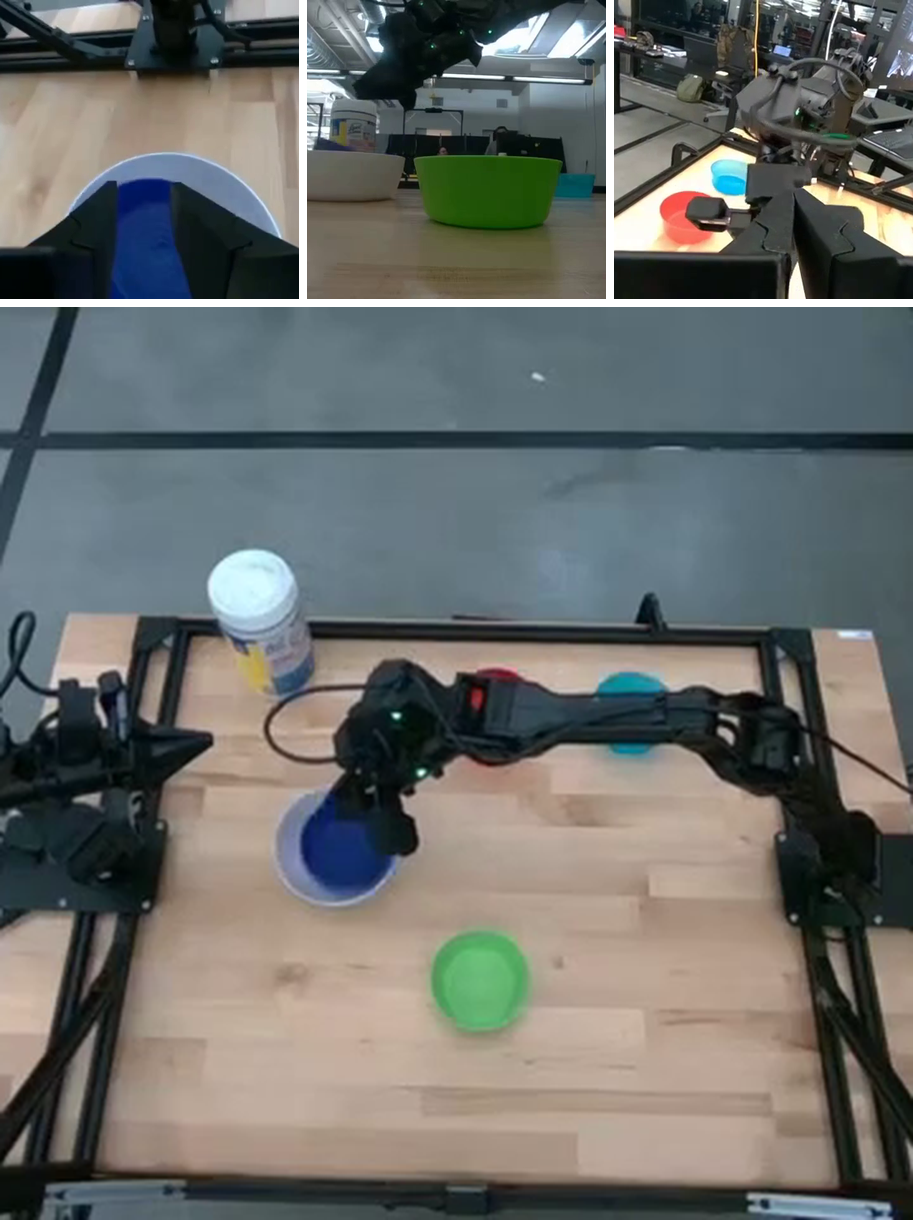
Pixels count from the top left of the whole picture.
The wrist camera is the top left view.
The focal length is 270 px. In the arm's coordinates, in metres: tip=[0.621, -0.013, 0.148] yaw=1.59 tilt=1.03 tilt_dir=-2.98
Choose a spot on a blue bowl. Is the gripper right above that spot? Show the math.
Blue bowl: pixel (142, 228)
Spot straight below the gripper: (173, 277)
Offset right in the image: about -0.019 m
Offset up in the image: about 0.031 m
Image right, in the arm's axes = (cos(yaw), sin(yaw)) = (cos(1.59), sin(1.59)) = (-0.019, 1.000)
Image up, in the arm's axes = (-sin(yaw), cos(yaw)) = (-1.000, -0.019)
Move = offset right * image right + offset up * image up = -0.019 * (-0.019, 1.000) + 0.031 * (-1.000, -0.019) = (-0.031, -0.020) m
New position = tip + move = (0.621, -0.013) + (-0.031, -0.020) = (0.590, -0.033) m
Length of the move = sqrt((-0.031)^2 + (-0.020)^2) = 0.037 m
Lined up (within 0.02 m)? 0.037 >= 0.02, so no
